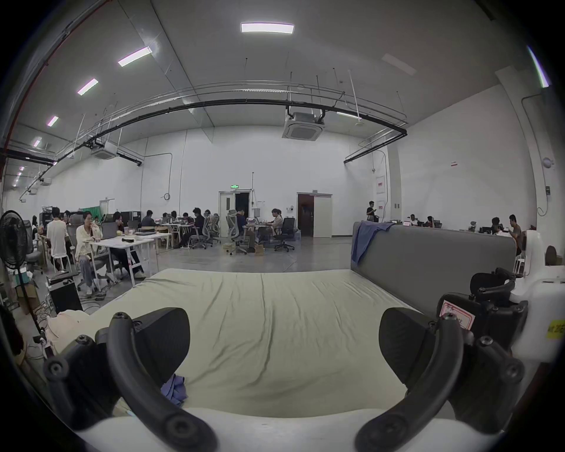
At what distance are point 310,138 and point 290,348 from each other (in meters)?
4.994

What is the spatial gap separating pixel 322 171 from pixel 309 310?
758.6cm

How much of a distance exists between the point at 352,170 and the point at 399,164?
2489mm

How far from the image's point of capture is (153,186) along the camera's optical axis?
260.03 inches

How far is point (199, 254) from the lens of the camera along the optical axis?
4163 millimetres

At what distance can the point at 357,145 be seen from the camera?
25.112ft

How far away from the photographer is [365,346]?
1.861ft

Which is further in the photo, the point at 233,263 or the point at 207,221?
the point at 207,221

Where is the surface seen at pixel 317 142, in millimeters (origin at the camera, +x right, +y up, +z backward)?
(1715, 4112, -7483)

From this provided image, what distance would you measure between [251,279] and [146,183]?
8.821m

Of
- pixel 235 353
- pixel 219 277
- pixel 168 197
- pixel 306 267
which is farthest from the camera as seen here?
pixel 168 197

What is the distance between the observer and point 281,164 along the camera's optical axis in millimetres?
7382

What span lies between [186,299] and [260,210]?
656.3cm

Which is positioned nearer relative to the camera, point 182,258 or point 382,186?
point 182,258

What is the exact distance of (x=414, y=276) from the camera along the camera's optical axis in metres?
0.803

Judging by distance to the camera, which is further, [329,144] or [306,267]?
[329,144]

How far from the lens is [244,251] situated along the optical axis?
14.756 ft

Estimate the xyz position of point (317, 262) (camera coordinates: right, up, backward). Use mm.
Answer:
(788, -837, -3741)

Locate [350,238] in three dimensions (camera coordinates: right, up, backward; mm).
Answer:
(3259, -589, -7589)

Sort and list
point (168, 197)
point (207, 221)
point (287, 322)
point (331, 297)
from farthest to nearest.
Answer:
point (168, 197) > point (207, 221) > point (331, 297) > point (287, 322)

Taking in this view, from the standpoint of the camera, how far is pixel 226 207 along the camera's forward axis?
720.9 centimetres

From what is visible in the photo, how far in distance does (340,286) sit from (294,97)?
5.854 metres

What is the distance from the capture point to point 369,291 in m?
1.116
